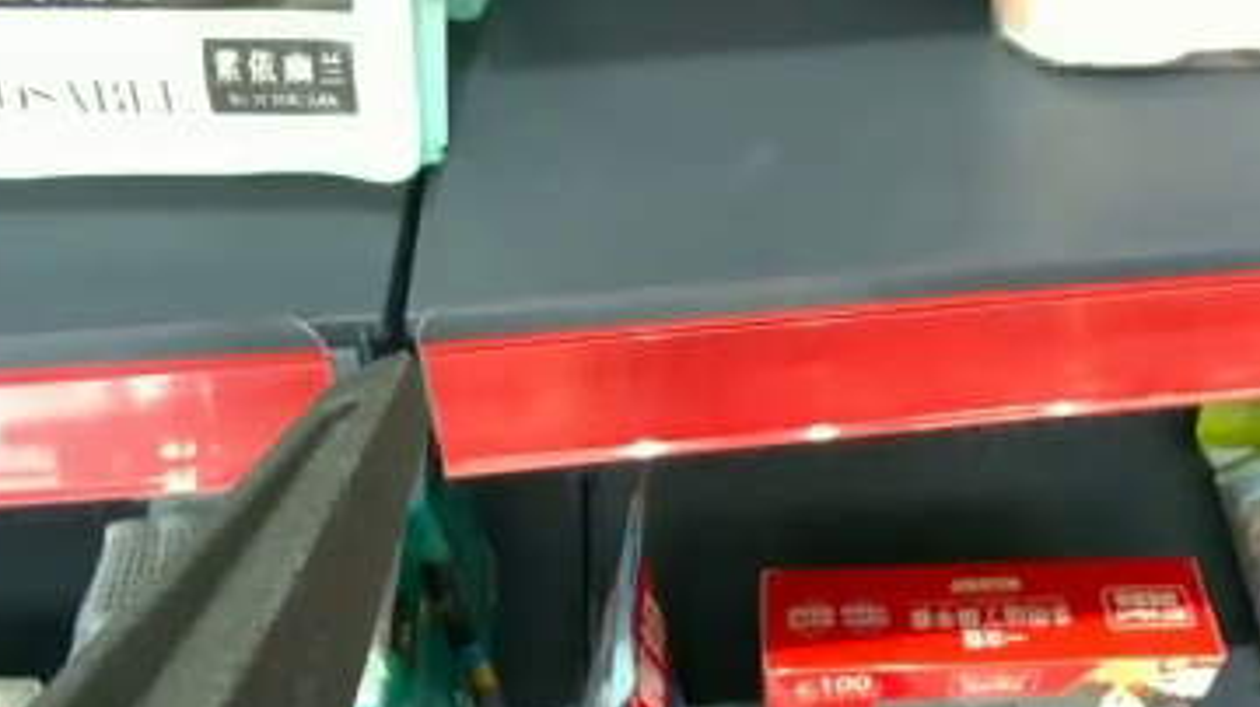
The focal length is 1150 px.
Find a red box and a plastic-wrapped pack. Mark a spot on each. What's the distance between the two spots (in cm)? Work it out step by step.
Red box: pixel (988, 663), depth ~ 59.0 cm
Plastic-wrapped pack: pixel (631, 705), depth ~ 56.7 cm
Difference in the image plane ~ 18.2 cm
Depth difference = 59.0 - 56.7 = 2.3 cm
Total distance = sqrt(difference in the image plane**2 + depth difference**2) = sqrt(18.2**2 + 2.3**2) = 18.3 cm
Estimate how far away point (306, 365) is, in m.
0.317
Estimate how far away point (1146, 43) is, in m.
0.401
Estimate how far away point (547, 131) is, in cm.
38.7
